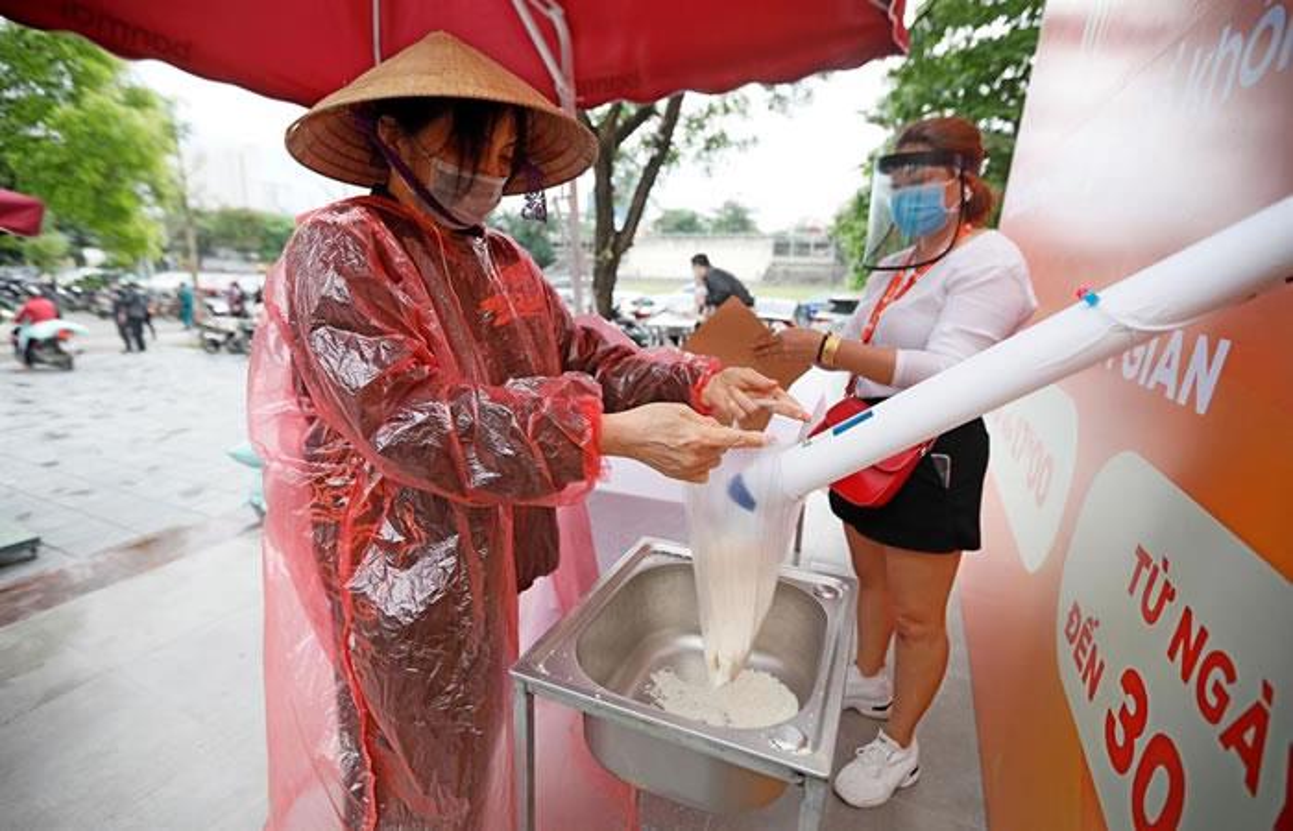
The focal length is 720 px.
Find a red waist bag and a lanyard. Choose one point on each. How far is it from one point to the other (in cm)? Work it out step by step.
Red waist bag: pixel (878, 473), depth ~ 121.0 cm
Lanyard: pixel (900, 289), depth ~ 132.2 cm
Gap in the image plane ~ 34.1 cm
Depth gap = 132.2 - 121.0 = 11.2 cm
Distance = sqrt(gap in the image plane**2 + depth gap**2) = sqrt(34.1**2 + 11.2**2) = 35.9 cm
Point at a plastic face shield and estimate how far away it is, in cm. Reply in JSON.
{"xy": [913, 207], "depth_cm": 125.3}
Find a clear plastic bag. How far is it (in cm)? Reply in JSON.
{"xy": [739, 553], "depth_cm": 98.5}
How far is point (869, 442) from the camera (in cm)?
88.0
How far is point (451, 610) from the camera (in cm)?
97.5
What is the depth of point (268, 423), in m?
0.993
